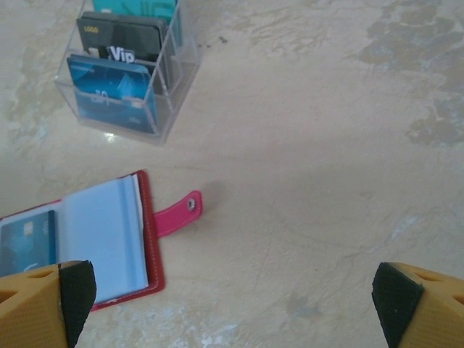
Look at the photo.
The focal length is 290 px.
**how much left or right till im lined up with the blue credit card @ 121,81**
Left 97 mm.

**please estimate depth for the blue credit card @ 121,81**
245 mm.

